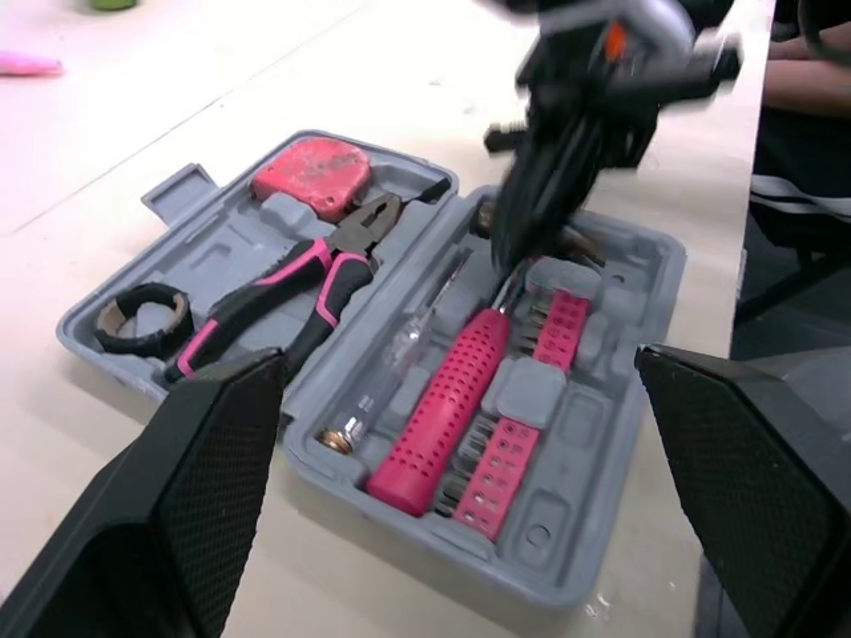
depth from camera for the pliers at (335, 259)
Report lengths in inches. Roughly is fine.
10 in
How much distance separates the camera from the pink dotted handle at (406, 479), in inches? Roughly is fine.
7 in
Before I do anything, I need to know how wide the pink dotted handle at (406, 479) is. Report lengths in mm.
22 mm
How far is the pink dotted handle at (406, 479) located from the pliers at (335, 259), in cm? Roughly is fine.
12 cm
